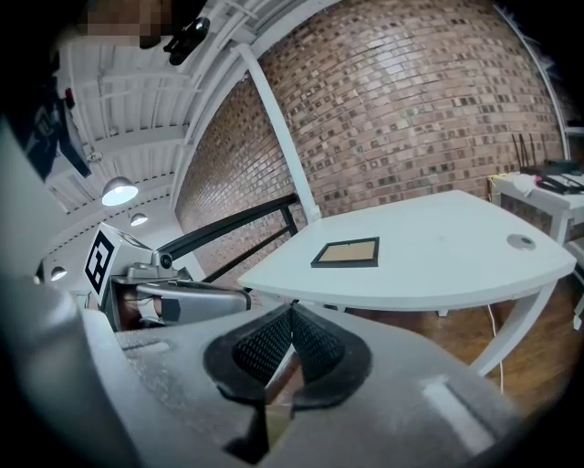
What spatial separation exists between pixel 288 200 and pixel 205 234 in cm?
68.6

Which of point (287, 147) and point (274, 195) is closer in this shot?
point (287, 147)

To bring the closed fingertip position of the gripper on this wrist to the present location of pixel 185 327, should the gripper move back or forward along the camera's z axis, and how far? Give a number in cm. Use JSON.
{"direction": "back", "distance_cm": 5.2}

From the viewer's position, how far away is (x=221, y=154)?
149.6 centimetres

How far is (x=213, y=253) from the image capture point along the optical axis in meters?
2.954

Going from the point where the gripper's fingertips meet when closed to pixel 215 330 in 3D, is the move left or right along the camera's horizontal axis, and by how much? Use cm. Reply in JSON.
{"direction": "left", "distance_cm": 3.4}

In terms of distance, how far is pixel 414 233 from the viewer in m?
0.287

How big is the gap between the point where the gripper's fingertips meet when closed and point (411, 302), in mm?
189

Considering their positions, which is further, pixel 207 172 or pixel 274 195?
pixel 207 172

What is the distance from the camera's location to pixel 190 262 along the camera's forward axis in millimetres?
4181

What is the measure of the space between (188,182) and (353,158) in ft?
10.177

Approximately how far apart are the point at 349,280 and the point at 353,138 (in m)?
0.923

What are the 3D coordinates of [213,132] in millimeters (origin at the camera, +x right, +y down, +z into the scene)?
(-1048, -1356, 1434)

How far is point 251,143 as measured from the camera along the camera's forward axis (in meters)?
1.191

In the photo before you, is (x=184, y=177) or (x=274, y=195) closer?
(x=274, y=195)

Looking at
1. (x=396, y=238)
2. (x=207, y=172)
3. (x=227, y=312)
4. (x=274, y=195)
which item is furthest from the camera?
(x=207, y=172)

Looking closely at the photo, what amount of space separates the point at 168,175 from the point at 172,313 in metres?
4.572

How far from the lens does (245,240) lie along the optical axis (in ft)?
6.300

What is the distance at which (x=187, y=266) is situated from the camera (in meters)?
4.096

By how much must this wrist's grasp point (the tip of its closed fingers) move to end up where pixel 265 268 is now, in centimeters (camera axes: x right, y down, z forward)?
(-8.3, 5.4, 33.7)

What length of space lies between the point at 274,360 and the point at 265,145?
1.403 metres

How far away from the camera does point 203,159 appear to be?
176.5 cm

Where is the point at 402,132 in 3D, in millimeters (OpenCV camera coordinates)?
(653, -607, 575)

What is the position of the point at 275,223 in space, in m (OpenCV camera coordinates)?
(-0.184, -0.129, 1.458)

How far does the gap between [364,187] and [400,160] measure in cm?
28.8

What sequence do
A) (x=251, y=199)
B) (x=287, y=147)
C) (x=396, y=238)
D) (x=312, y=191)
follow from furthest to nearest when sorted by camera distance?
(x=251, y=199) > (x=312, y=191) > (x=287, y=147) > (x=396, y=238)

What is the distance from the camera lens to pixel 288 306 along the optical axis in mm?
104
